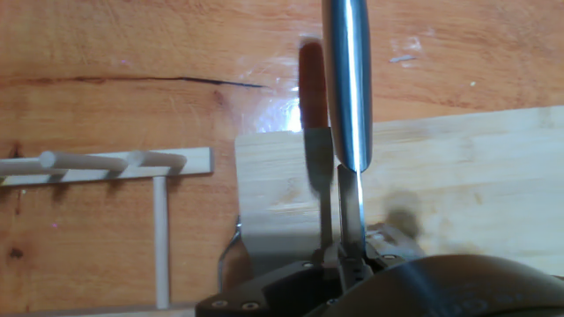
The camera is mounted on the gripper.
1. What depth does the camera see pixel 119,42 at (centimeters)? A rough figure will do. Answer in JSON.
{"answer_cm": 32}
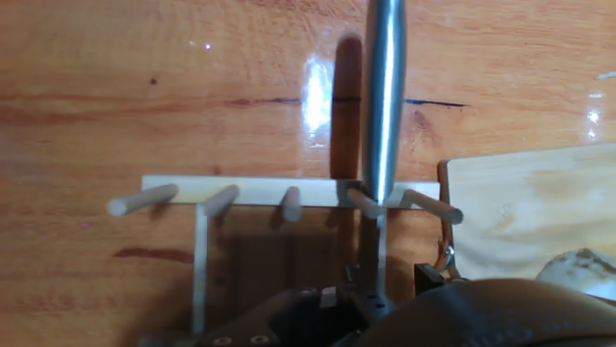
2. What depth does the camera see pixel 423,197 at (centimeters)? A rough figure will do. Answer in JSON.
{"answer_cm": 26}
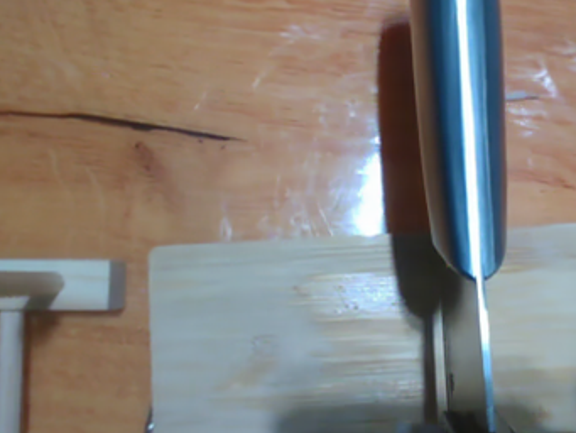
3. What depth does the camera see pixel 568,288 at (centimeters)? A rough figure will do. Answer in JSON.
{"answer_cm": 28}
